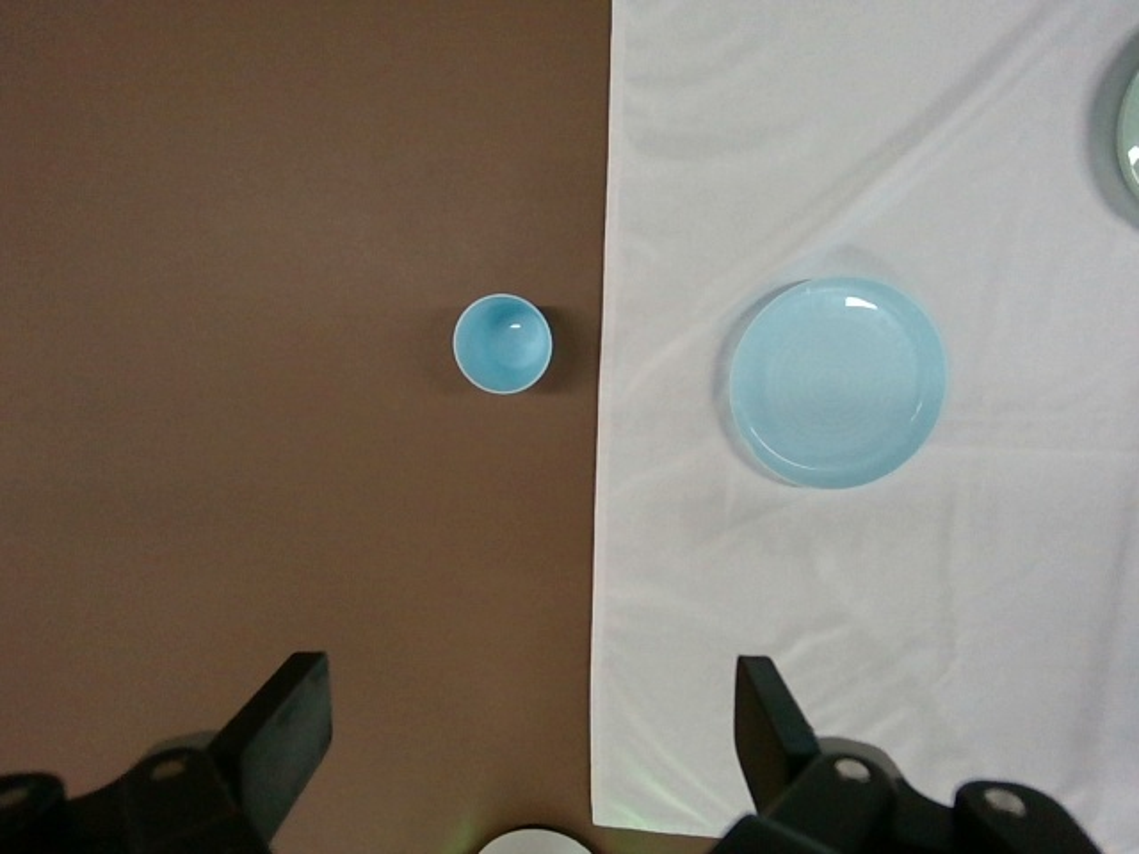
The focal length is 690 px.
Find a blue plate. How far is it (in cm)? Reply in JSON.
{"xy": [837, 381], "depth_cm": 60.0}
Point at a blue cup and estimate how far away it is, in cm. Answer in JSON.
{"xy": [502, 344], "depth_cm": 61.1}
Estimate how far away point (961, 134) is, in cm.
56.3
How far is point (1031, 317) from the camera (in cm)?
58.7
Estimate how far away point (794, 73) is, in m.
0.561
